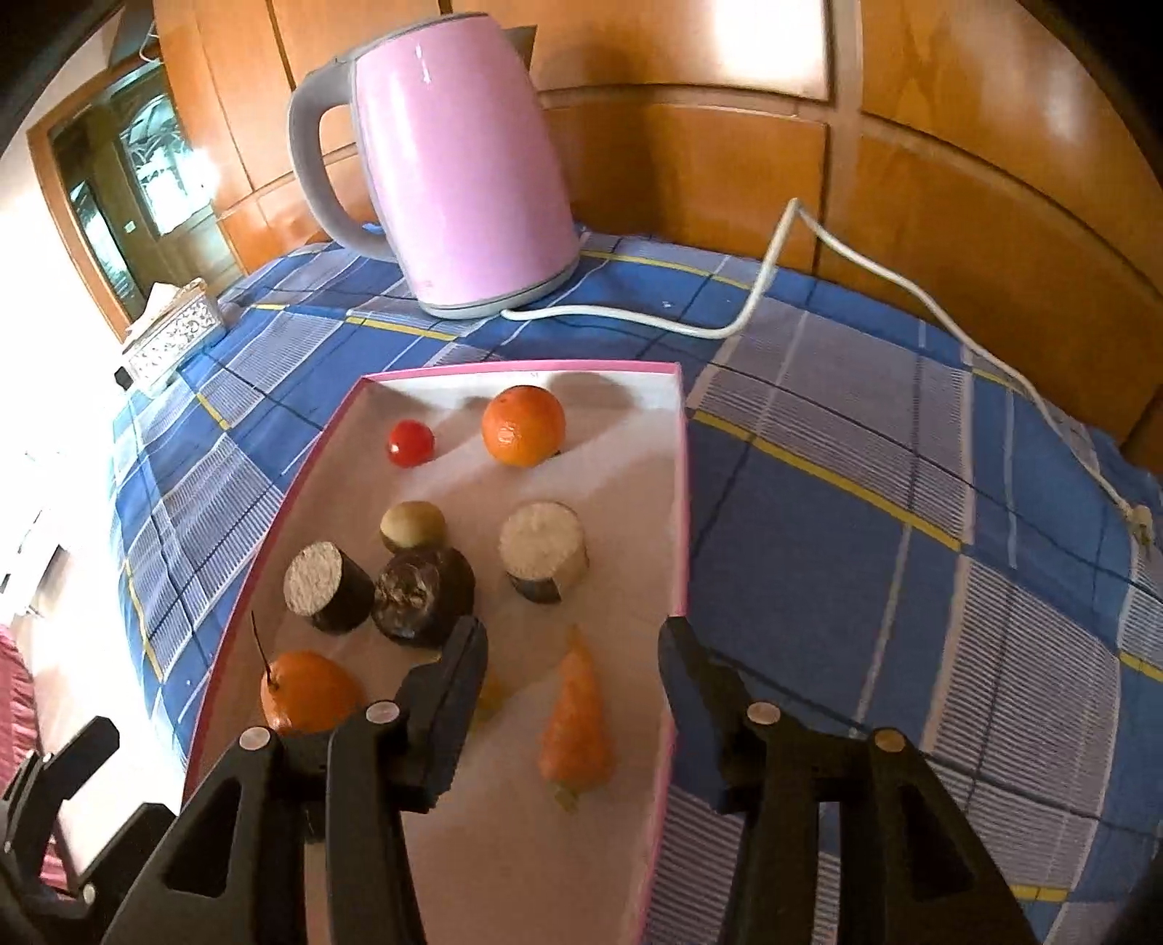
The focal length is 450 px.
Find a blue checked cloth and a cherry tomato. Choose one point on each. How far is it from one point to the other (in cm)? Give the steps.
Blue checked cloth: pixel (906, 556), depth: about 16.9 cm
Cherry tomato: pixel (409, 441), depth: about 21.7 cm
Gap in the image plane: about 25.0 cm
Depth gap = 21.7 - 16.9 = 4.8 cm
Straight-line distance = sqrt(gap in the image plane^2 + depth gap^2) = sqrt(25.0^2 + 4.8^2) = 25.5 cm
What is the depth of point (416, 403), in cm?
25.2
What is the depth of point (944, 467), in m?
0.191
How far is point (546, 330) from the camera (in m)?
0.290
